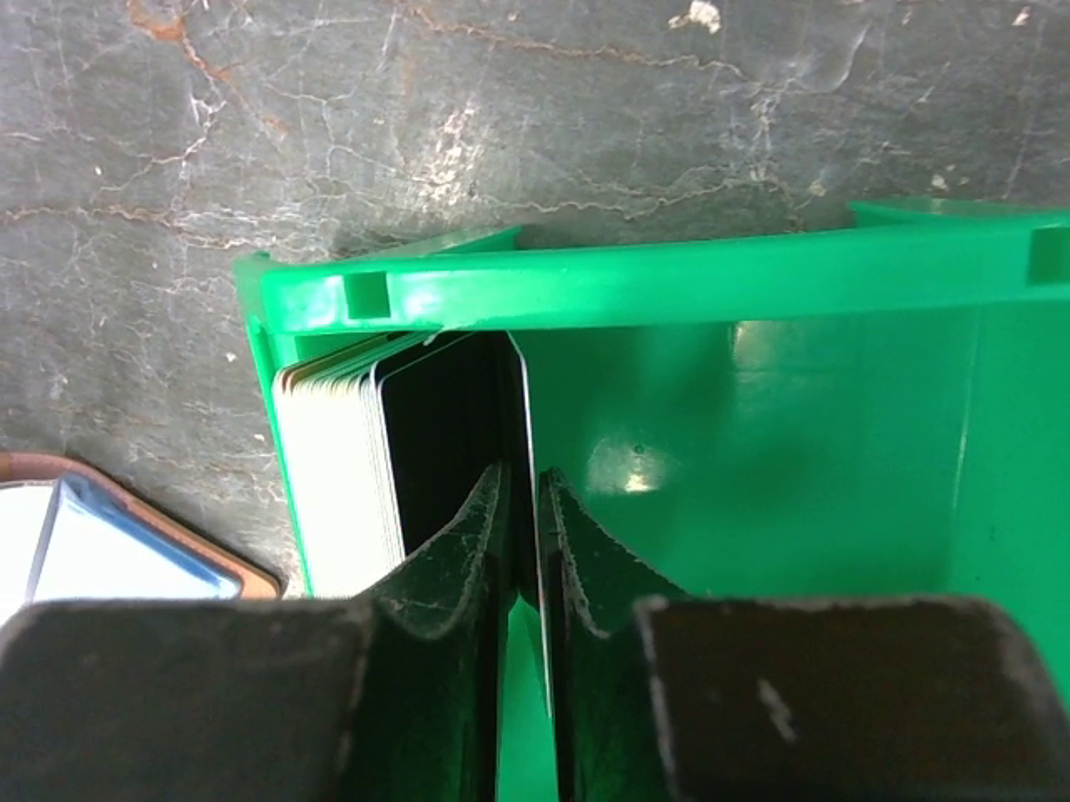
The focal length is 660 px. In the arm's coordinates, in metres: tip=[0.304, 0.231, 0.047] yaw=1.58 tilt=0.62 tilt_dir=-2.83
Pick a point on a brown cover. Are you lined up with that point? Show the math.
Brown cover: pixel (246, 575)
Going straight down, the gripper lands at: (547, 434)
Offset right in the image ≈ -0.104 m
Offset up in the image ≈ -0.059 m
Image right, in the arm's axes = (cos(yaw), sin(yaw)) = (cos(1.58), sin(1.58)) = (-0.009, 1.000)
Image up, in the arm's axes = (-sin(yaw), cos(yaw)) = (-1.000, -0.009)
Move = offset right × image right + offset up × image up = -0.104 × (-0.009, 1.000) + (-0.059) × (-1.000, -0.009) = (0.060, -0.103) m
Goal = tip + move = (0.304, 0.231) + (0.060, -0.103) = (0.364, 0.128) m
Length of the move = √(0.060² + (-0.103)²) = 0.119 m
Lined up (within 0.02 m)? 0.119 ≥ 0.02, so no
